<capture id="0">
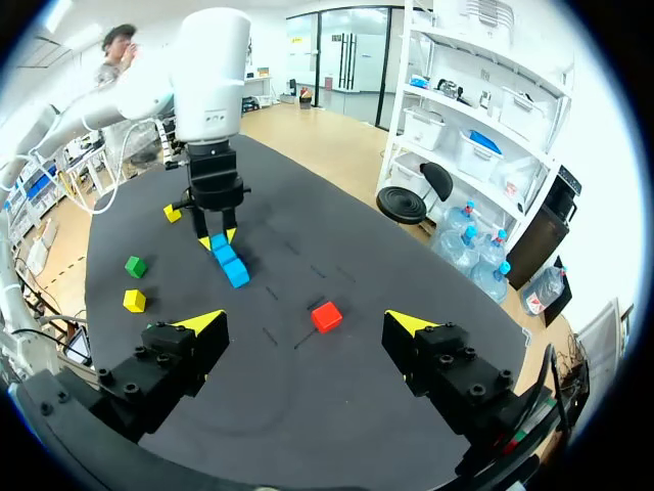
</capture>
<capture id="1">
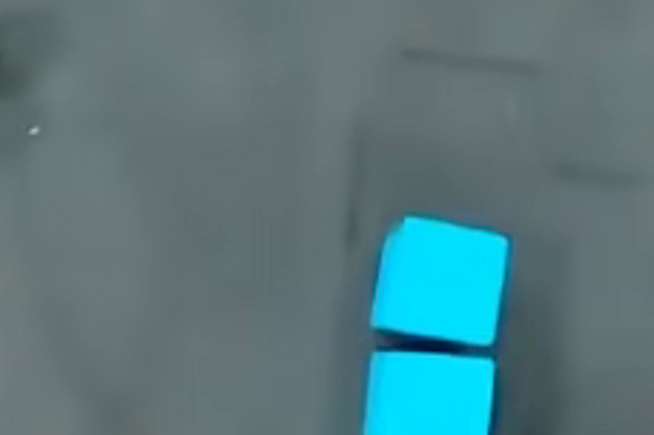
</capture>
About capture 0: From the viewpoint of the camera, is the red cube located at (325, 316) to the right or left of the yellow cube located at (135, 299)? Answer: Right.
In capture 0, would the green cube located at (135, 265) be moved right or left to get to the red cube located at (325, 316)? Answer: Right.
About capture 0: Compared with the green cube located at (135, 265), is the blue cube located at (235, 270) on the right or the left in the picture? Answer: Right.
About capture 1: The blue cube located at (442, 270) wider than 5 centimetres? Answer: No.
